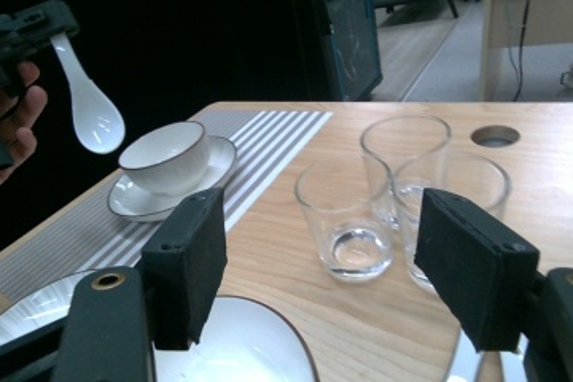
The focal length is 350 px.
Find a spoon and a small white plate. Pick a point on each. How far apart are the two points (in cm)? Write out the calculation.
Spoon: pixel (96, 115), depth ≈ 31.5 cm
Small white plate: pixel (139, 204), depth ≈ 45.8 cm
Gap in the image plane ≈ 9.0 cm
Depth gap = 45.8 − 31.5 = 14.3 cm
Distance = √(gap in the image plane² + depth gap²) = √(9.0² + 14.3²) = 16.9 cm
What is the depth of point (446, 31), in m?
2.719
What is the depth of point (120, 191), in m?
0.470
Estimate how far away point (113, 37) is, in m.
1.161
